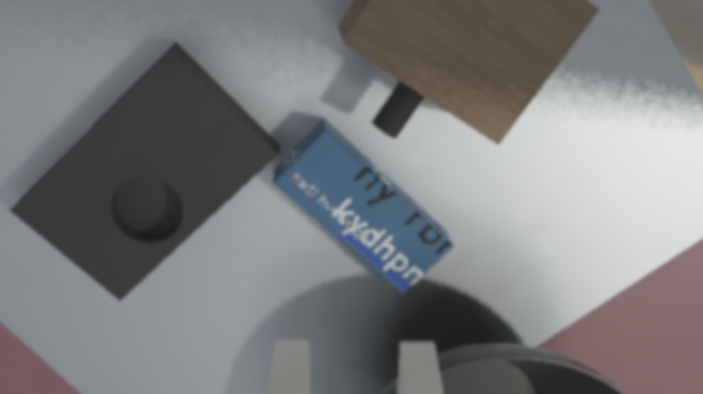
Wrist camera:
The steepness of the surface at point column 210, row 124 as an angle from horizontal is 0 degrees.
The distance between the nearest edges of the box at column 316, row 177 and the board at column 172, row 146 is 0.5 cm.
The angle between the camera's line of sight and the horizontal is 69 degrees.
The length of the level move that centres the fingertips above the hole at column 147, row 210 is 7.2 cm.
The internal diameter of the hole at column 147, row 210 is 2.8 cm.
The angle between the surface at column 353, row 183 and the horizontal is 0 degrees.
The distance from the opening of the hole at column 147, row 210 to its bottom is 0.9 cm.
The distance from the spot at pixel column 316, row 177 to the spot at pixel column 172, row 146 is 5.5 cm.
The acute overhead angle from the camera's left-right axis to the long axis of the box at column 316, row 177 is 44 degrees.
